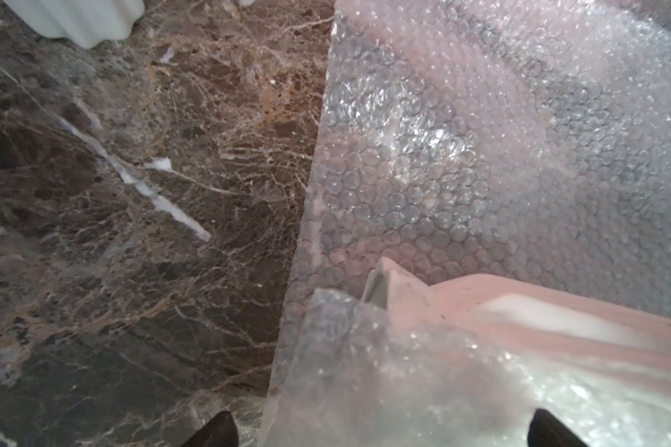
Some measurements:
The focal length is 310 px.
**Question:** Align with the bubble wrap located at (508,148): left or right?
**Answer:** right

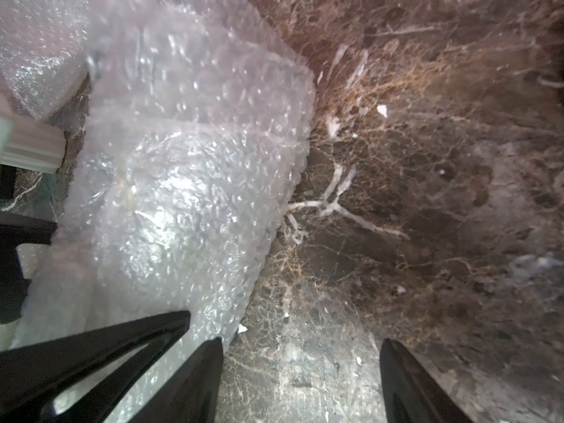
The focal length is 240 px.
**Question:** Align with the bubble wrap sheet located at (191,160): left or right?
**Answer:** left

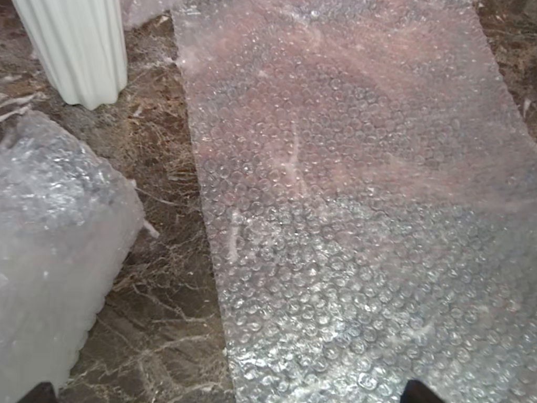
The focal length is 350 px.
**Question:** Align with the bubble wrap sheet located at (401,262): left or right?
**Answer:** right

